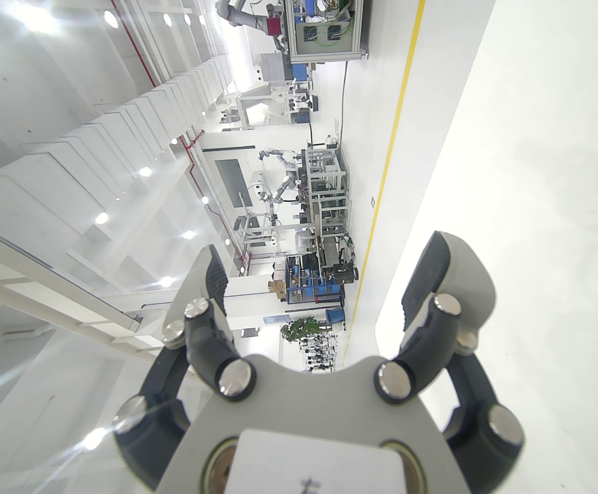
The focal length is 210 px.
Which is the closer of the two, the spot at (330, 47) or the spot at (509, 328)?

The spot at (509, 328), by the look of it.

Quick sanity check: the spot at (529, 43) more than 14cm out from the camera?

yes

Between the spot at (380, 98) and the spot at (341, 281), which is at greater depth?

It's the spot at (341, 281).

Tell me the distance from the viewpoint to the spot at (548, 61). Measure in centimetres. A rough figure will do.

Estimated at 18cm.

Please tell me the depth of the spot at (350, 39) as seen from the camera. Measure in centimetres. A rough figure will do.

Estimated at 237cm.

